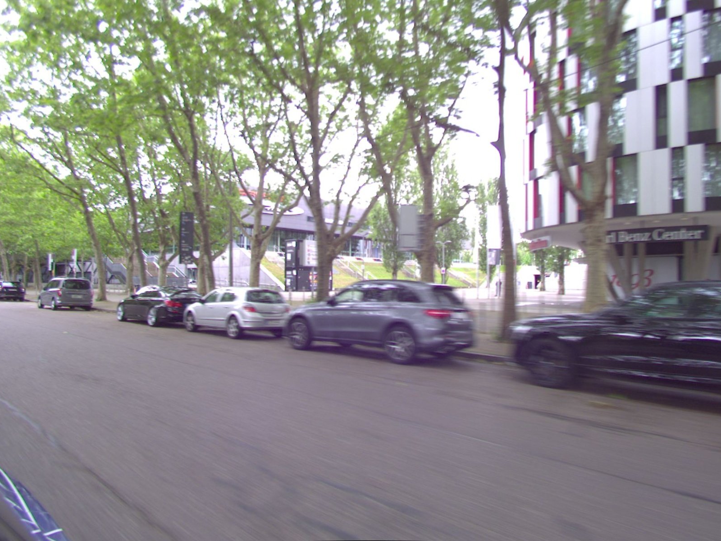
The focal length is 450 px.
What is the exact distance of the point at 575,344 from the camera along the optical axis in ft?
21.9

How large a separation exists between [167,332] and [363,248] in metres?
32.3

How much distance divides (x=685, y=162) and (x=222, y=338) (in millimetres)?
21845

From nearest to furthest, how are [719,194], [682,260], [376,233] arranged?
1. [719,194]
2. [682,260]
3. [376,233]

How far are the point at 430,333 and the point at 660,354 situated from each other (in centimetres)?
368

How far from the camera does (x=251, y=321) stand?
12.2m

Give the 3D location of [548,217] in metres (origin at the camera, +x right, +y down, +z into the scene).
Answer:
(10.90, -2.98, 25.81)

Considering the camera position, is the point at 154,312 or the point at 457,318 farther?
the point at 154,312

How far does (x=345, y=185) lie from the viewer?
28066 millimetres

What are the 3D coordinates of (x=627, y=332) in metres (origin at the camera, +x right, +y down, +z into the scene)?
(3.66, 0.83, 6.08)

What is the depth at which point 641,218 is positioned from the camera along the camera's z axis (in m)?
21.7

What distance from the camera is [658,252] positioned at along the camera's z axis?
3029 centimetres

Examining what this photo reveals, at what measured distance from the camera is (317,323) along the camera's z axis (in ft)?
33.4

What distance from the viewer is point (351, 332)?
31.0ft

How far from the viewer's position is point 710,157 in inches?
800

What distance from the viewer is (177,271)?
2688 inches

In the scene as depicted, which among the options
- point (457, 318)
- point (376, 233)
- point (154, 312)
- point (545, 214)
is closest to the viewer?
point (457, 318)

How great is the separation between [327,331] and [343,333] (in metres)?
0.44

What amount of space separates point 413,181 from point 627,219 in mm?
29639

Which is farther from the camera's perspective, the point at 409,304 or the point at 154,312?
the point at 154,312

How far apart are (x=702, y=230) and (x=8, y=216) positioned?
52.3 metres

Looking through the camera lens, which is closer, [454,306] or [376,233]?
[454,306]

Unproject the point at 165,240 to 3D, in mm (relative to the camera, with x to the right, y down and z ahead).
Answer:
(-17678, -2611, 41258)
